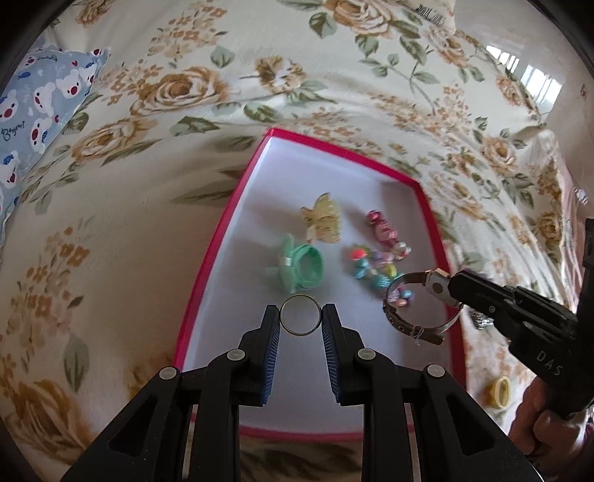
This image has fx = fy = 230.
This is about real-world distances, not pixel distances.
Prompt: How far is the spot at pixel 353,169 from the spot at pixel 296,124?
Response: around 5.3 inches

Prompt: The spot at pixel 307,433 or the spot at pixel 283,312: which one is nearer the camera?
Response: the spot at pixel 307,433

Prompt: Next: the spot at pixel 250,108 or the spot at pixel 303,379, which is closer to the camera?
Response: the spot at pixel 303,379

Prompt: Range to the spot at pixel 429,357?
Response: around 6.4 inches

